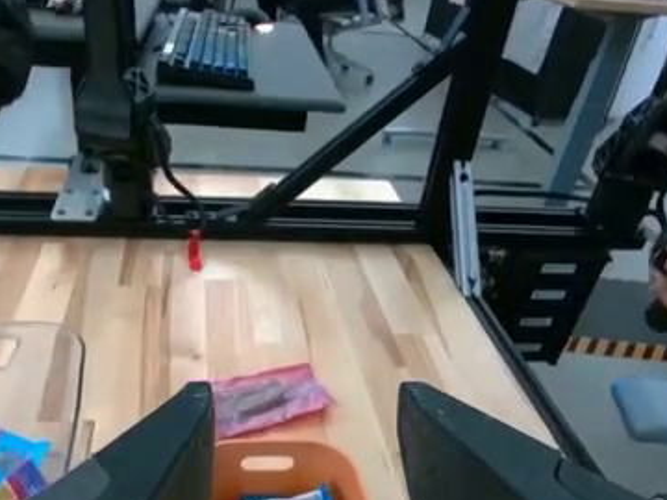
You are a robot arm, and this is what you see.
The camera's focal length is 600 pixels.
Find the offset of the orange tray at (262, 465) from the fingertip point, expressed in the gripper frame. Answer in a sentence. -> My fingers reach the orange tray once I move 6 millimeters to the left, 173 millimeters down and 227 millimeters forward.
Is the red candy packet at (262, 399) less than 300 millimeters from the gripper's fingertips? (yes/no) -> no
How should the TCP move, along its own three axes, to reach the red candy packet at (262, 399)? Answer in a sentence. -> It's 5 millimeters to the left, 182 millimeters down and 329 millimeters forward in the gripper's frame.
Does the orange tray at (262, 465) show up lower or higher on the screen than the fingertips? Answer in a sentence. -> In the picture, the orange tray at (262, 465) appears lower than the fingertips.
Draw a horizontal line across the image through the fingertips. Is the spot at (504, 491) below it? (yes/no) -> Yes.
